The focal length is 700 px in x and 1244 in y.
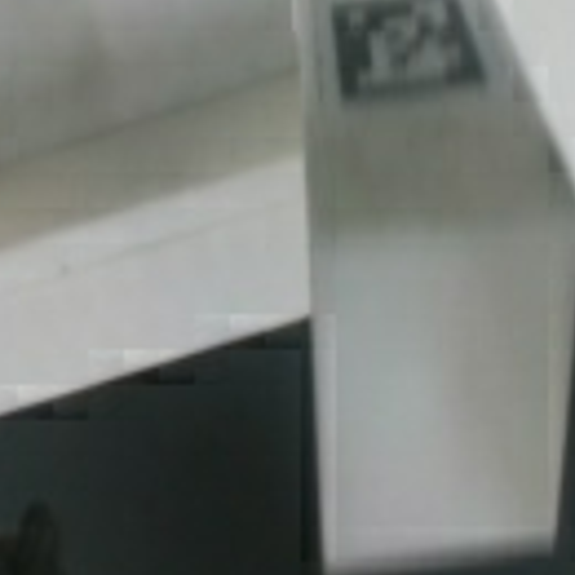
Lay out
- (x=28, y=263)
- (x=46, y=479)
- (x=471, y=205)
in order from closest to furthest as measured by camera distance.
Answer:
(x=471, y=205) → (x=28, y=263) → (x=46, y=479)

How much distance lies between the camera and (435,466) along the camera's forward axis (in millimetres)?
88

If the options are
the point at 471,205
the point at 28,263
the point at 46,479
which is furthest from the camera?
the point at 46,479

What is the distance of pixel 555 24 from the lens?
0.493 feet

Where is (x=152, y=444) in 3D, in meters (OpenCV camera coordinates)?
(-0.042, 0.028, 0.223)

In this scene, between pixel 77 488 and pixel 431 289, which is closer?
pixel 431 289

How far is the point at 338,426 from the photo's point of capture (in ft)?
0.282

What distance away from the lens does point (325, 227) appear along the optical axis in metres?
0.080

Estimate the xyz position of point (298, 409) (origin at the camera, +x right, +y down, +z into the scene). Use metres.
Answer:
(0.003, 0.021, 0.220)

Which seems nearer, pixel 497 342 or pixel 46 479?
pixel 497 342

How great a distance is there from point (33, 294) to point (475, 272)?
12.2 cm

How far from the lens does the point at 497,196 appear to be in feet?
0.264

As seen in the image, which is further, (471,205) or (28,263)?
(28,263)

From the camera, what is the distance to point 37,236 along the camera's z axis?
16.7 cm

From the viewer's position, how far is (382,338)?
0.082m

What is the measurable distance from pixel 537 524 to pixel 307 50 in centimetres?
5.0

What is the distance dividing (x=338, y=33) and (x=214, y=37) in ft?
0.248

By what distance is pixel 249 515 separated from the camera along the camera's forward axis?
0.234 meters

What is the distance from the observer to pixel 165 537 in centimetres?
23.7

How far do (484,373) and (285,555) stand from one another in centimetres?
16.5

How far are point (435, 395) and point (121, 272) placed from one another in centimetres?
10.2

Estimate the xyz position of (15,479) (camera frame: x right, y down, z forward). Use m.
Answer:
(-0.085, 0.034, 0.226)
